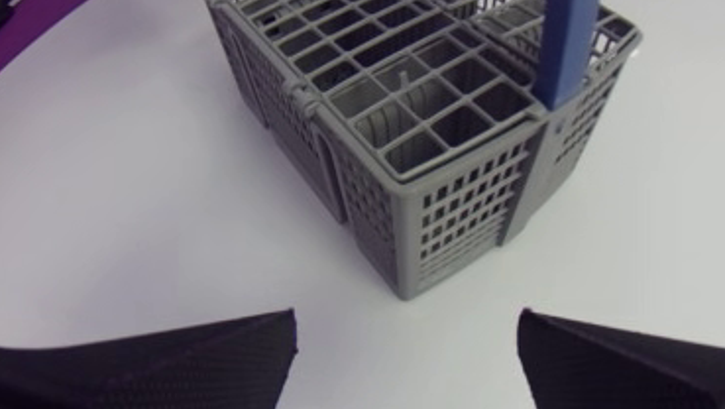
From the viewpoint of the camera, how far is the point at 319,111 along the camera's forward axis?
15.7 cm

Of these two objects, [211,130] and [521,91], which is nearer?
[521,91]

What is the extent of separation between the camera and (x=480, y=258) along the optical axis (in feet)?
0.816

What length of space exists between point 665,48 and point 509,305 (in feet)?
1.007

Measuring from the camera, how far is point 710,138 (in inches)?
10.87

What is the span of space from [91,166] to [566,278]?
1.187ft

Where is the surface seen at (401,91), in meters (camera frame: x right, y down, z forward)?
(0.014, -0.040, 0.155)

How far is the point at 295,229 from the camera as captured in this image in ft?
0.892

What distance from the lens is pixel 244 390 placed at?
0.277ft

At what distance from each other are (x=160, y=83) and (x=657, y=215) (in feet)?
1.345

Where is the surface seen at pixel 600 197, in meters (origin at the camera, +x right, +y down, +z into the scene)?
(0.153, -0.005, 0.261)

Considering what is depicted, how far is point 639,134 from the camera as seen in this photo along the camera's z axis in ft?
0.931

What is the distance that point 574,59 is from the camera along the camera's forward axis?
0.131m

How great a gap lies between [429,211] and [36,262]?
0.310 metres

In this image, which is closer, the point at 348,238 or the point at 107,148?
the point at 348,238

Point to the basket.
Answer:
(413, 91)

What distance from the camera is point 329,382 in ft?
0.728

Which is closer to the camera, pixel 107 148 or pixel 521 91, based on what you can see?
pixel 521 91
